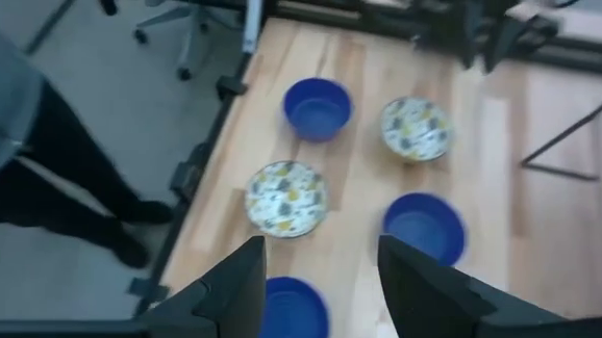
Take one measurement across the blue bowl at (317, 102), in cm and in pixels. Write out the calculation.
Actual size ~ 10.9 cm
Edges: (290, 122), (347, 94)
Size in pixels = sqrt((347 - 290)**2 + (122 - 94)**2) = 64 px
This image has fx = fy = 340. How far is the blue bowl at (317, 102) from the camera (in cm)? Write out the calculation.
Depth = focal length * actual size / size in pixels = 340 * 10.9 / 64 = 57.9 cm
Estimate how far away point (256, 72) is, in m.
0.65
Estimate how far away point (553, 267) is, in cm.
49.5
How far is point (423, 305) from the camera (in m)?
0.08
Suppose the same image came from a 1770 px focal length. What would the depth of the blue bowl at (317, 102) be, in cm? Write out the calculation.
Depth = focal length * actual size / size in pixels = 1770 * 10.9 / 64 = 301.5 cm
